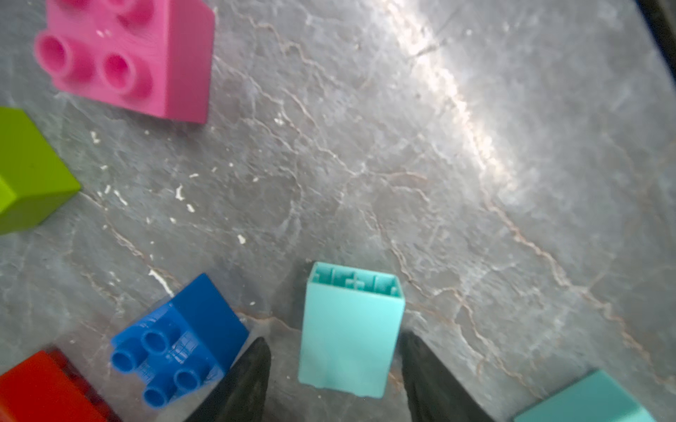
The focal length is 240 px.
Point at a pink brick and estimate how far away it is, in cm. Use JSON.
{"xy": [125, 53], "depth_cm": 5.5}
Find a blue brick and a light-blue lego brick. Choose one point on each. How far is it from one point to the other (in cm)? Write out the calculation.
Blue brick: pixel (179, 347), depth: about 8.1 cm
Light-blue lego brick: pixel (355, 302), depth: about 7.7 cm
Gap in the image plane: about 6.2 cm
Depth gap = 8.1 - 7.7 = 0.4 cm
Distance = sqrt(gap in the image plane^2 + depth gap^2) = sqrt(6.2^2 + 0.4^2) = 6.2 cm
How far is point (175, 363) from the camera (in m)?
0.083
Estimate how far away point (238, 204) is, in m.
0.087
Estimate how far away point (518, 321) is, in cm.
8.9
